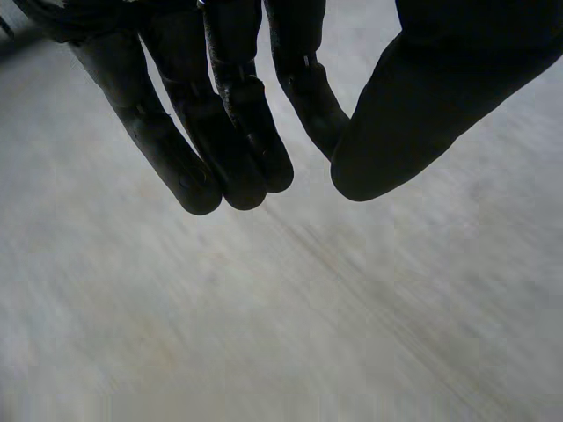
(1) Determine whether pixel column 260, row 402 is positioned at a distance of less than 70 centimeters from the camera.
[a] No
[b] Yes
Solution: [b]
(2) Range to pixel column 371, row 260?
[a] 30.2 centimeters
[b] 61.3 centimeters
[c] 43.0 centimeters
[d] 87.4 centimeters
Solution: [b]
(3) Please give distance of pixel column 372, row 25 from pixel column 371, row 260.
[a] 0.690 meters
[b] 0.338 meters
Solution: [a]
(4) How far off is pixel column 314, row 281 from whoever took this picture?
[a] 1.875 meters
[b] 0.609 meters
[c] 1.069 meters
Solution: [b]
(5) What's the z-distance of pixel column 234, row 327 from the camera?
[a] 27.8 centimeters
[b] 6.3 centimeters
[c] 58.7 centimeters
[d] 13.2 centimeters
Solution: [c]
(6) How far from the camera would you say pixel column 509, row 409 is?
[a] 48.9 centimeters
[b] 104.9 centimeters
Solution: [a]
